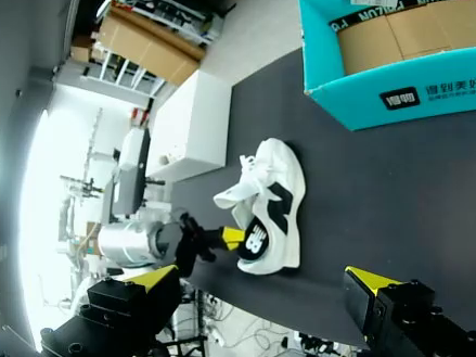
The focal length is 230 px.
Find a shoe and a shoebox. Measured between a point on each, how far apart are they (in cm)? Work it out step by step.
Shoe: at (265, 200), depth: about 42.9 cm
Shoebox: at (419, 34), depth: about 30.5 cm
Difference across the image: about 46.2 cm
Depth difference = 42.9 - 30.5 = 12.4 cm
Straight-line distance = sqrt(difference across the image^2 + depth difference^2) = sqrt(46.2^2 + 12.4^2) = 47.8 cm
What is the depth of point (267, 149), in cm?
49.2
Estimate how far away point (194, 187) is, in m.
0.819
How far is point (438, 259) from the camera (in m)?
0.265
